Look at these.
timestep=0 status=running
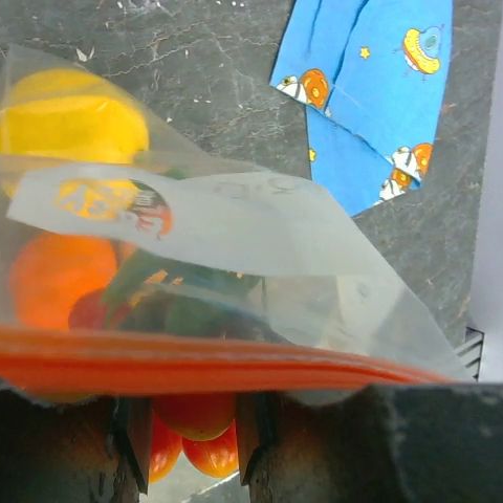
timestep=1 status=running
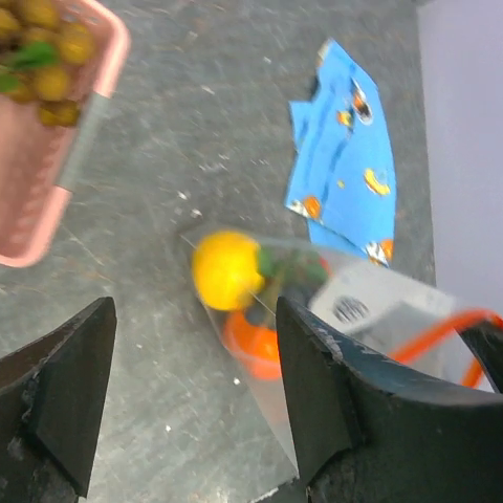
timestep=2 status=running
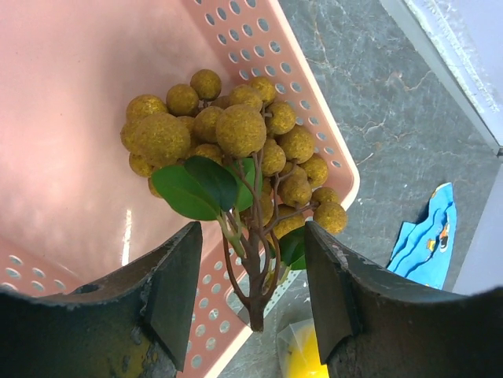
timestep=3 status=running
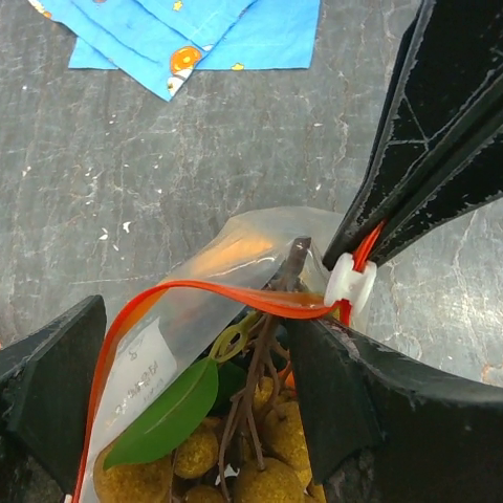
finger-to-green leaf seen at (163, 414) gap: 39 millimetres.
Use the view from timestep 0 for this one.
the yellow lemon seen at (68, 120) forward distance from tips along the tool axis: 109 millimetres.
